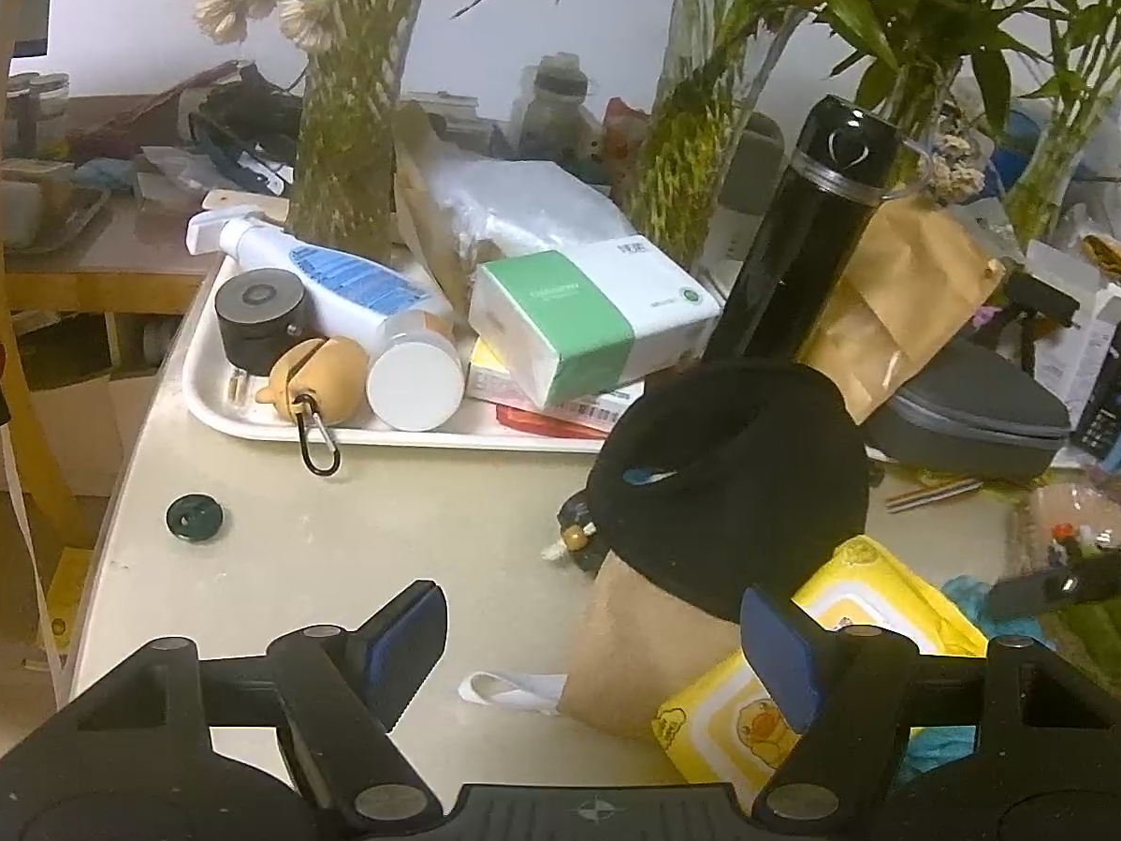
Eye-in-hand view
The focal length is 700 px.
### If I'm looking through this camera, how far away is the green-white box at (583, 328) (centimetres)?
38.7 centimetres

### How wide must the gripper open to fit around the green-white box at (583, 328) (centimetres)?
9.5 centimetres

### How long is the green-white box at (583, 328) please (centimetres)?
14.2 centimetres

